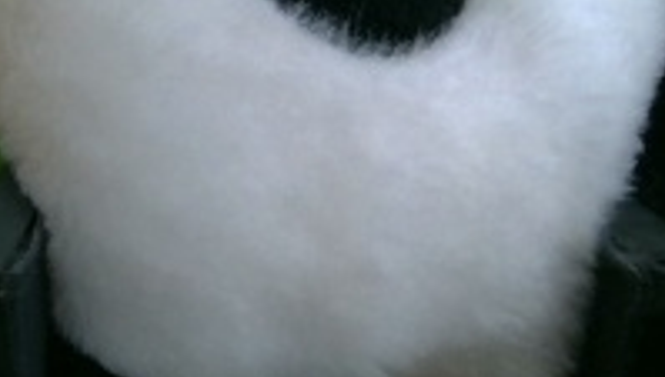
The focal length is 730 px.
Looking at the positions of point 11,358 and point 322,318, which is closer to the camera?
point 11,358

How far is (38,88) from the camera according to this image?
7.6cm

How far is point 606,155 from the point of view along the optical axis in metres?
0.083

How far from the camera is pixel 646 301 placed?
7.8cm

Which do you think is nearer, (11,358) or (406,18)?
(11,358)

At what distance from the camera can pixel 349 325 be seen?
0.299 ft

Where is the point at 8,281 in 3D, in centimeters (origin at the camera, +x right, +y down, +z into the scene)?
(-3.2, 0.9, 6.7)

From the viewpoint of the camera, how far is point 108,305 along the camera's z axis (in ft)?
0.262

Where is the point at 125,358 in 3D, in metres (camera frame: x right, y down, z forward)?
(-0.025, 0.021, 0.086)

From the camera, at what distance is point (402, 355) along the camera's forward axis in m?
0.086

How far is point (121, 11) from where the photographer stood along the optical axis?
8.4 cm

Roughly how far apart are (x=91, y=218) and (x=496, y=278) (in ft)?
0.144

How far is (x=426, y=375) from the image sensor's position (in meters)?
0.083

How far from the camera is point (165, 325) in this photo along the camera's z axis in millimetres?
91

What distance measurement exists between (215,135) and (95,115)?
0.56 inches

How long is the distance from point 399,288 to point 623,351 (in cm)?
2.4

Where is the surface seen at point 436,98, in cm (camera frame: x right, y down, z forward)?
(1.2, -1.1, 8.8)

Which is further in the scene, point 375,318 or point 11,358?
point 375,318

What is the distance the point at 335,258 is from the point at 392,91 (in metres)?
0.021
